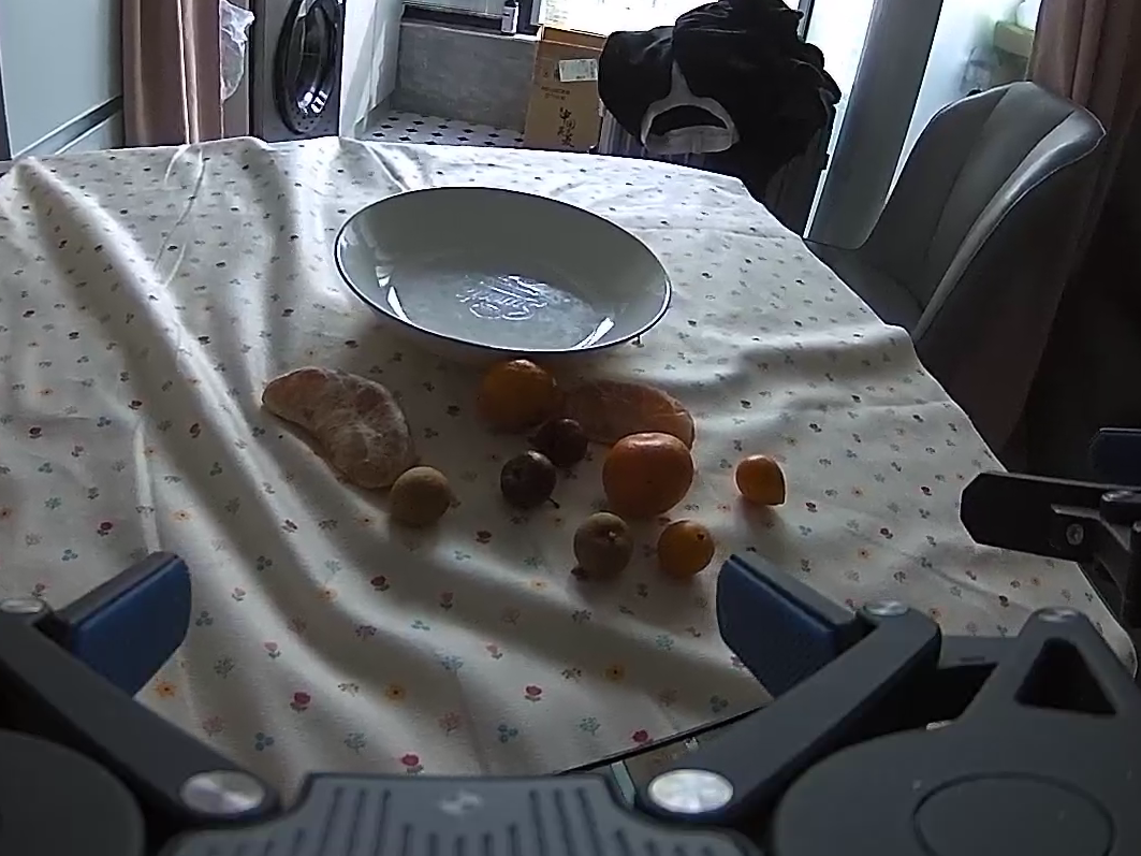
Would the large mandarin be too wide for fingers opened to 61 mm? no
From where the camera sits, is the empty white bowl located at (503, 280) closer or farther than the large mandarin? farther
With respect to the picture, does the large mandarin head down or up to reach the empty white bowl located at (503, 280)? up
